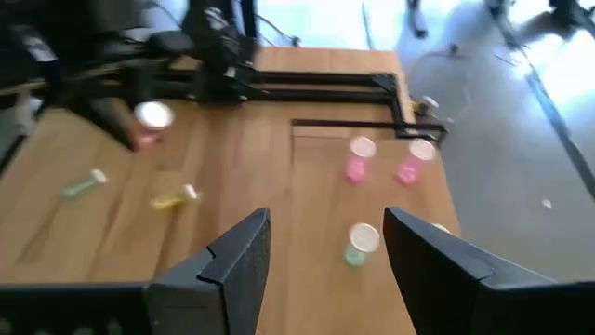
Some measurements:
Q: Left of the end effector or right of it, where's the pink bottle @ (422, 150)?
A: Right.
Q: Forward gap along the gripper's axis between gripper tips and the pink bottle @ (422, 150)? Round it.
A: 22 cm.
